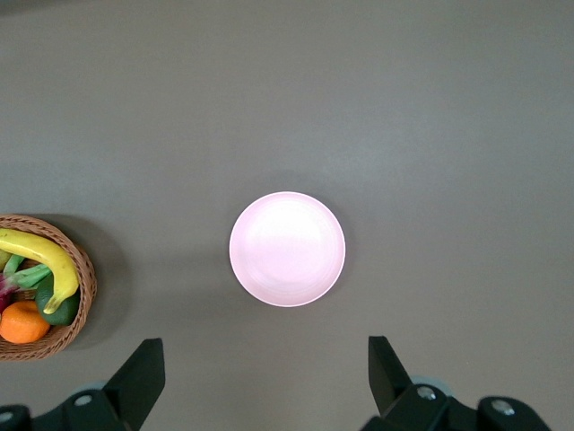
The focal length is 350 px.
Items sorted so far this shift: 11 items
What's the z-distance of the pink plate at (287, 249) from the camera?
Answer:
~608 mm
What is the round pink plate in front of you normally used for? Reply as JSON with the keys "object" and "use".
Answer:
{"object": "pink plate", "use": "serving or holding food"}
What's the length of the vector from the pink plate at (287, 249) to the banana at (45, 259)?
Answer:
~398 mm
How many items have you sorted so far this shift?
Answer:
I have sorted 11 items so far this shift.
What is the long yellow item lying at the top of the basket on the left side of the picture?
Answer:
A banana
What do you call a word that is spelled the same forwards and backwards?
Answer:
A word spelled the same forwards and backwards is called a palindrome.
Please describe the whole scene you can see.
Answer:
A round pink plate sits near the middle of a plain grey surface. At the left edge is a wicker basket holding a banana, an orange fruit and some other produce. Two dark gripper fingers reach in from the bottom of the picture.
